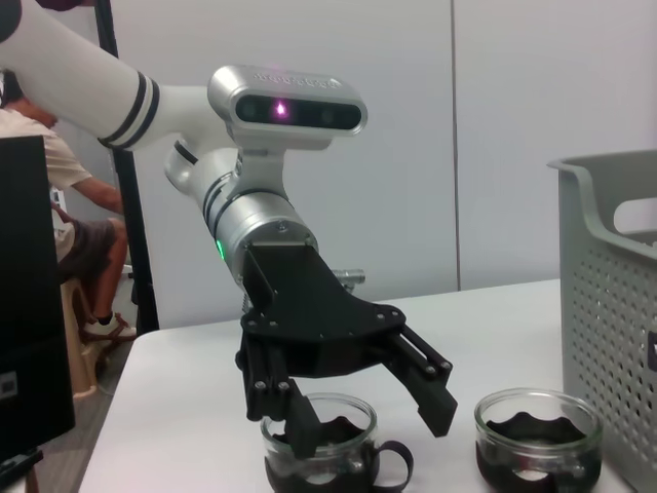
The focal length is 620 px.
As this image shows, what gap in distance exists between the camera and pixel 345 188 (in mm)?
798

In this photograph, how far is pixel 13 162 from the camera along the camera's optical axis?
633mm

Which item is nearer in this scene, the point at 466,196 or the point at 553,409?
the point at 553,409

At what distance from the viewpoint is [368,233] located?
81.7 cm

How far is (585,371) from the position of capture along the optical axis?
0.43m

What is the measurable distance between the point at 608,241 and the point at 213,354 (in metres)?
0.44

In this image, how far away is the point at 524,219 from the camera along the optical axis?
0.84 metres

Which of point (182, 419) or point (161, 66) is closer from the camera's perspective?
point (182, 419)

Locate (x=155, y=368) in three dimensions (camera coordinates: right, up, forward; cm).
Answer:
(-18.6, -12.5, 65.0)

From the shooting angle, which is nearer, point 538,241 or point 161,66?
point 161,66

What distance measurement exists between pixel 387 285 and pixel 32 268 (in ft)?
1.42

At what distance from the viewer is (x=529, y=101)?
796mm

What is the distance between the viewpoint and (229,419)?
0.53 meters

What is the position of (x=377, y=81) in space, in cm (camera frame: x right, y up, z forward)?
(5.2, 20.5, 76.9)

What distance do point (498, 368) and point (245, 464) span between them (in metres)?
0.25

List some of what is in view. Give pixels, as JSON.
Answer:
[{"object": "teacup", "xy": [318, 452]}]

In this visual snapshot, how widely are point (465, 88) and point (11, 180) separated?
53.0 cm

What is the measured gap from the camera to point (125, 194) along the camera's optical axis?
2.524 feet
